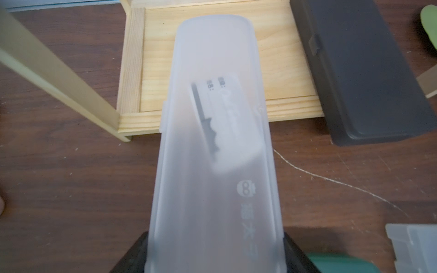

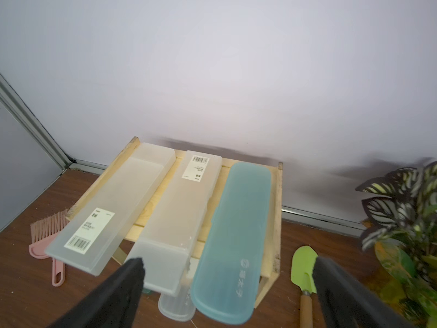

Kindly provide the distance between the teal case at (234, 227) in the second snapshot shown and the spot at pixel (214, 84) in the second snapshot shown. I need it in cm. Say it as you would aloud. Twenty-four centimetres
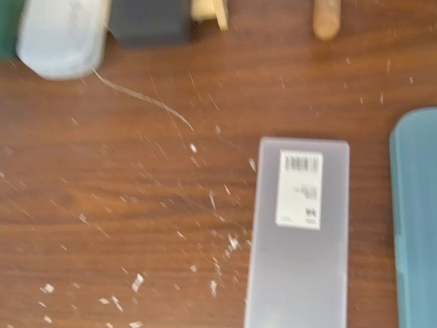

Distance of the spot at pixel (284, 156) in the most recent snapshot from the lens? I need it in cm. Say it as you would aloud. Twenty-four centimetres
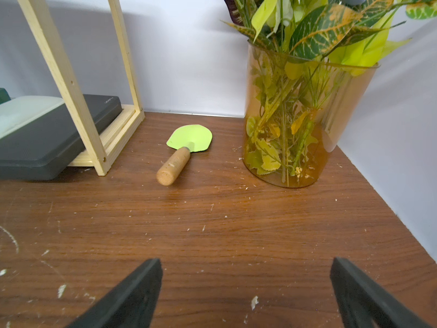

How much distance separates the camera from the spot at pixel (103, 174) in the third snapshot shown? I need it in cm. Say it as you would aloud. Twenty-nine centimetres
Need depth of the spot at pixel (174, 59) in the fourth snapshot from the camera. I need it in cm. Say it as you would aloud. Forty-two centimetres
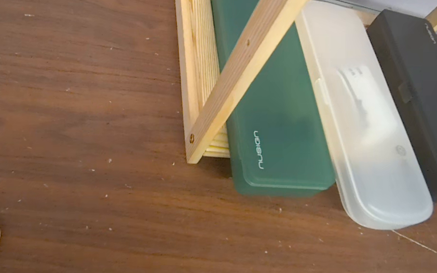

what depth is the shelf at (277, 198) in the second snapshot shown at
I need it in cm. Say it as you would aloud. Thirty-one centimetres
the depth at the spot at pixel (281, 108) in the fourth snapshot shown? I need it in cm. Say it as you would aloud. Twenty-two centimetres
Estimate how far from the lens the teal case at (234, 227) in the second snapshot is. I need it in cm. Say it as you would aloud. Twenty-seven centimetres
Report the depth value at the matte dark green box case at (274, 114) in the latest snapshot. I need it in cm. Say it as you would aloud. Twenty-five centimetres
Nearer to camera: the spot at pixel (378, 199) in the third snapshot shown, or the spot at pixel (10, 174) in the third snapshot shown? The spot at pixel (378, 199) in the third snapshot shown
